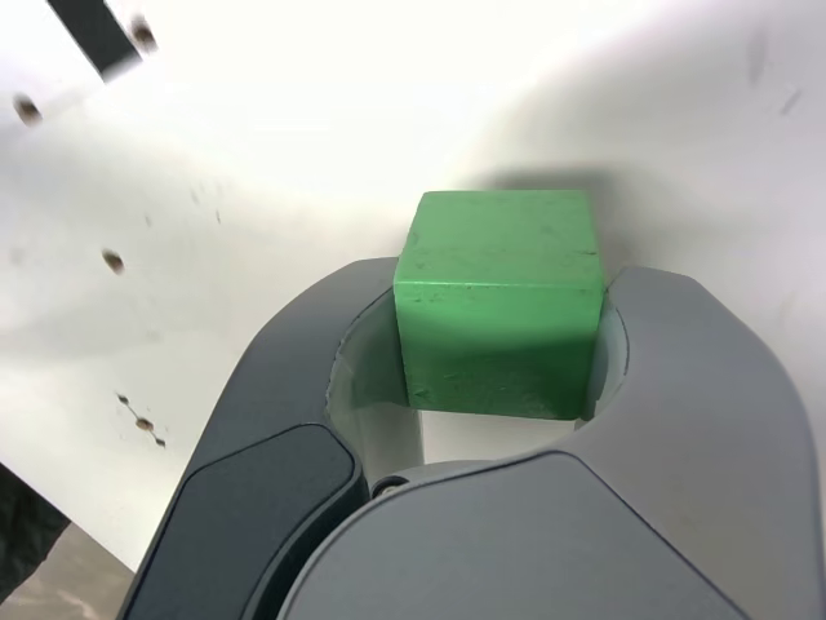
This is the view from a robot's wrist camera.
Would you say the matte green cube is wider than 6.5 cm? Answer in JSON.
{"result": false}
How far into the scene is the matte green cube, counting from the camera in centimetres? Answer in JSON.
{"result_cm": 9.5}
